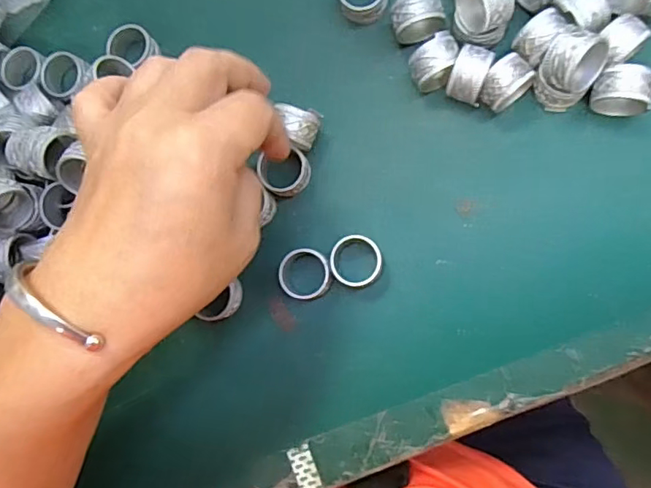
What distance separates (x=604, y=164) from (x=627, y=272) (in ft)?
0.19

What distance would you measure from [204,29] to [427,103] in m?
0.15

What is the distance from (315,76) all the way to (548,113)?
0.13m

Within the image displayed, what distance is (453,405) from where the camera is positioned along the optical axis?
28.2 cm

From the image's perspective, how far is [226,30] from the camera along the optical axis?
328mm

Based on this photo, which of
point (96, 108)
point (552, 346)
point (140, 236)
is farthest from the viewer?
point (552, 346)

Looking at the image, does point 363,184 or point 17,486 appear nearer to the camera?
point 17,486

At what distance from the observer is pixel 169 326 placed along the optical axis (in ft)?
0.63

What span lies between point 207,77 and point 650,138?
0.747 ft

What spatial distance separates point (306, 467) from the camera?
292 mm

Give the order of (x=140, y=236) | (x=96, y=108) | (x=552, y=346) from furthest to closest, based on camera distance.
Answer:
(x=552, y=346) → (x=96, y=108) → (x=140, y=236)

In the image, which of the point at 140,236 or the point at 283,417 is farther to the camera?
the point at 283,417

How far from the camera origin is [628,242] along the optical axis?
0.28 metres

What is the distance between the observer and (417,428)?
283 mm

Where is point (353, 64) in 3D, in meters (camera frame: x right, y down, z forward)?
(0.016, -0.104, 0.306)

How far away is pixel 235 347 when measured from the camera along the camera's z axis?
30.5 centimetres

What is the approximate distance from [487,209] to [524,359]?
0.08 metres

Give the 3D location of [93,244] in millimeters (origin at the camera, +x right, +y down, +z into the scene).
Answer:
(-80, 0, 181)

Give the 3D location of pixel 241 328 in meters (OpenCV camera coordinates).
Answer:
(-0.048, 0.049, 0.304)

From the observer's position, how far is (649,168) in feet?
0.90

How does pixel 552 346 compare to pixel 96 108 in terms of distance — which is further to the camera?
pixel 552 346

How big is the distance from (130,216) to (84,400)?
0.07 meters

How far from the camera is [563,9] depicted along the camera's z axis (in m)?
0.26
